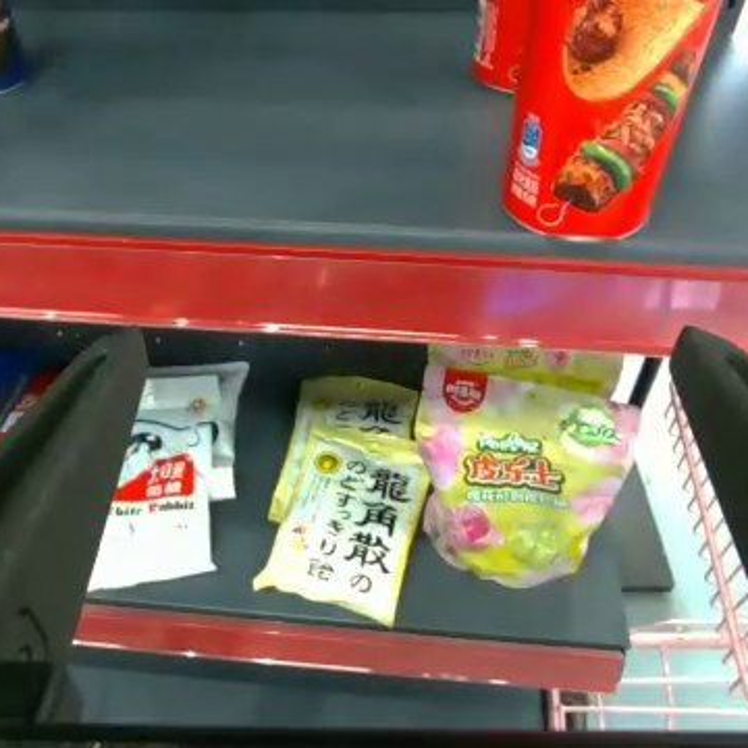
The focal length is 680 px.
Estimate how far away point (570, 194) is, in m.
0.28
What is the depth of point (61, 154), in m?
0.36
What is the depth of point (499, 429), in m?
0.55
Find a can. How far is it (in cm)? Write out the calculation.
Pixel: (616, 50)
Edge pixels: (518, 96), (678, 126)
Span in the image = sqrt((678 - 518)**2 + (126 - 96)**2) = 163 px
Physical span ~ 6.2 cm
Distance = focal length * physical span / span in the image = 680 * 6.2 / 163 = 25.9 cm
